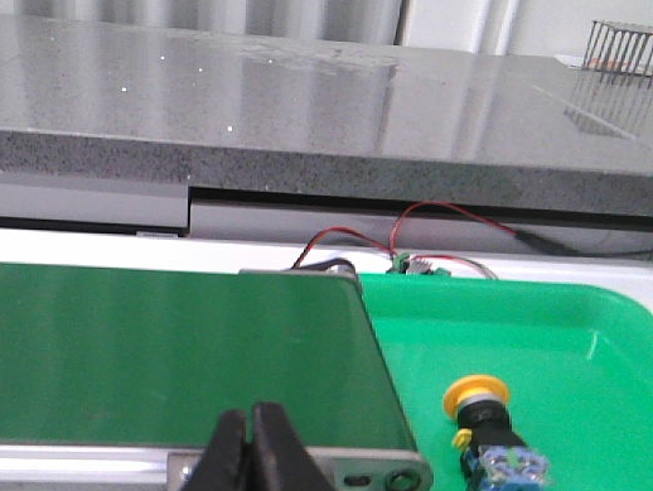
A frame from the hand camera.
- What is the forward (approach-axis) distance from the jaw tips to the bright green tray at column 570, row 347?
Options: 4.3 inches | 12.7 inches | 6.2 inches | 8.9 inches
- 12.7 inches
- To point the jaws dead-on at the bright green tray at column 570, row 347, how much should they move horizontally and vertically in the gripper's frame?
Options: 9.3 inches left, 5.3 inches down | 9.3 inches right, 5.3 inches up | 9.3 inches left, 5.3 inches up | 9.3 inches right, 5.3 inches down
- 9.3 inches right, 5.3 inches down
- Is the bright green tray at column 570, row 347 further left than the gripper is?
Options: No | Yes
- No
